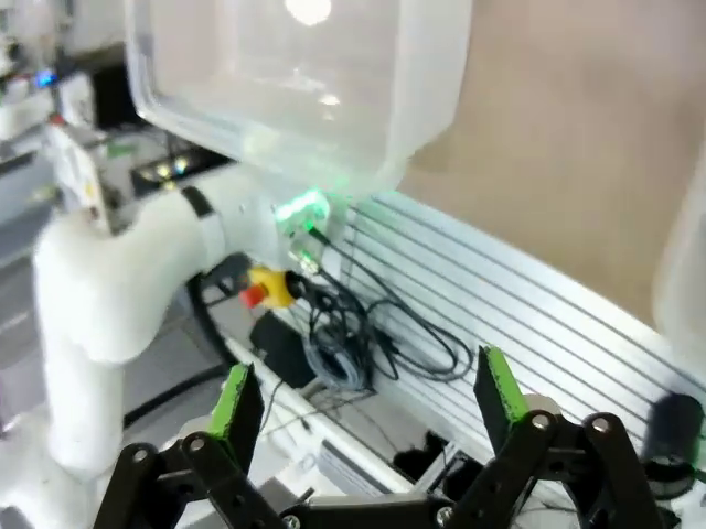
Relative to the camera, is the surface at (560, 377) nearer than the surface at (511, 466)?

no

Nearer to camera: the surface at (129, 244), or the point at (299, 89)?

The point at (299, 89) is closer to the camera.

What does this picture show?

It shows a robotics workspace with a white robot arm, a translucent plastic container, tangled cables on a ridged metal surface, and a black gripper with green finger pads in the foreground.

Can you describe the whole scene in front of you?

My open gripper, with green pads on its black fingers, is at the bottom of the view, above a ridged metal surface with a bundle of dark cables on it. A translucent plastic container is at the top, next to a plain tan surface on the right. On the left is a white robot arm, with a blurry, cluttered workspace behind it.

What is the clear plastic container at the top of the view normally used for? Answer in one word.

Storage

